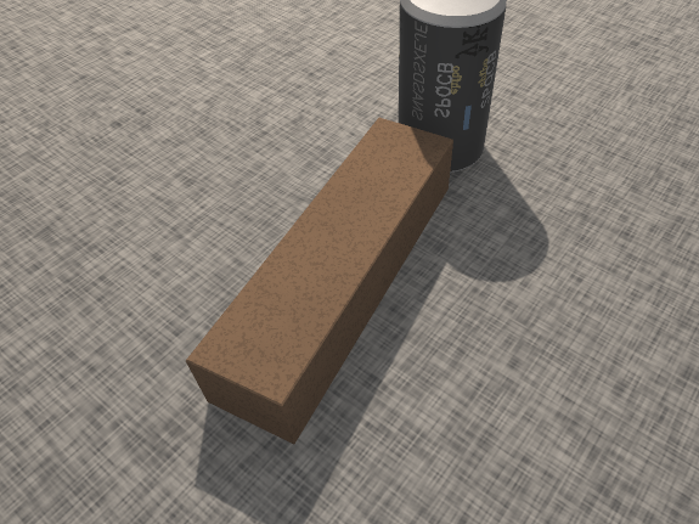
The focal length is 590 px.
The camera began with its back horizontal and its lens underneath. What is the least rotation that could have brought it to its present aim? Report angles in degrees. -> roughly 39°
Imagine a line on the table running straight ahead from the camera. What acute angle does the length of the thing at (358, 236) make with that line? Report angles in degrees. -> roughly 32°
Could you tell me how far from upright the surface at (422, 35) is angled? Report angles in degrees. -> roughly 0°
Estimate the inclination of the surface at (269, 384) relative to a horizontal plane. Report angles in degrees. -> roughly 0°
